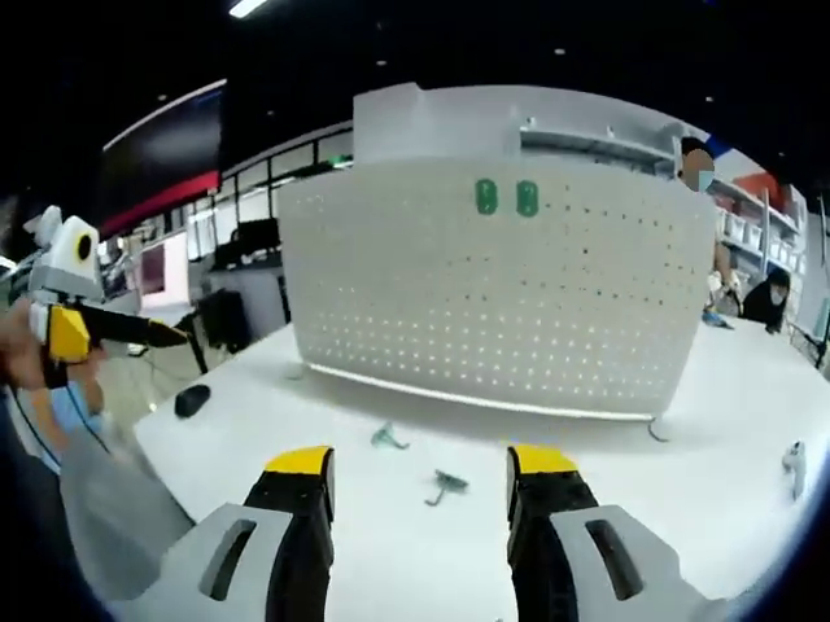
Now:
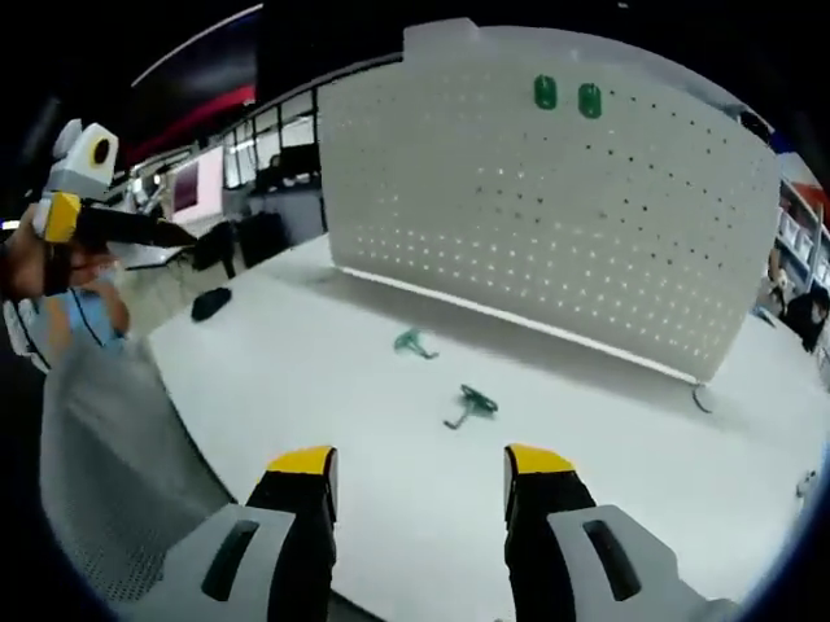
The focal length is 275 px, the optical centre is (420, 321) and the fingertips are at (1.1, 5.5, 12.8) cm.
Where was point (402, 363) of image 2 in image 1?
[379, 455]
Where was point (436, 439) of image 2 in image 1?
[420, 517]
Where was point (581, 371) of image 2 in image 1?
[540, 438]
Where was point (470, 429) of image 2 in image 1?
[447, 505]
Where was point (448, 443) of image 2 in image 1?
[428, 519]
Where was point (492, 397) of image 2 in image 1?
[462, 476]
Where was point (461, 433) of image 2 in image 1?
[439, 509]
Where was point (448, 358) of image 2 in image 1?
[419, 447]
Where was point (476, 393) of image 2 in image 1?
[447, 475]
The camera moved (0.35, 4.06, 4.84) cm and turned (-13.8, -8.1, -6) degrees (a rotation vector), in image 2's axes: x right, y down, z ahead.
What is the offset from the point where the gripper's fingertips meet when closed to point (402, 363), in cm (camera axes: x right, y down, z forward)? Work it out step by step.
Same point in image 1: (379, 455)
Lens distortion: too large to triangulate
Estimated depth ≈ 31.7 cm
Right of the camera = (x − centre x) × depth / focal length = (402 − 420) × 31.7 / 275 = -2.1 cm
Down from the camera = (y − centre y) × depth / focal length = (363 − 321) × 31.7 / 275 = 4.8 cm
From the fingertips = (right, down, depth) − fingertips = (-2.1, 4.8, 31.7) − (1.1, 5.5, 12.8) = (-3.2, -0.7, 18.9) cm
Would closing now pinch that exact spot? no
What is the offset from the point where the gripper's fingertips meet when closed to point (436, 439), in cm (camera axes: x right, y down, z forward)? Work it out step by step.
Same point in image 1: (420, 517)
Lens distortion: too large to triangulate
Estimated depth ≈ 23.3 cm
Right of the camera ≈ 1.5 cm
Down from the camera ≈ 10.8 cm
From the fingertips = (right, down, depth) − fingertips = (1.5, 10.8, 23.3) − (1.1, 5.5, 12.8) = (0.4, 5.3, 10.5) cm
Would closing now pinch that exact spot? no
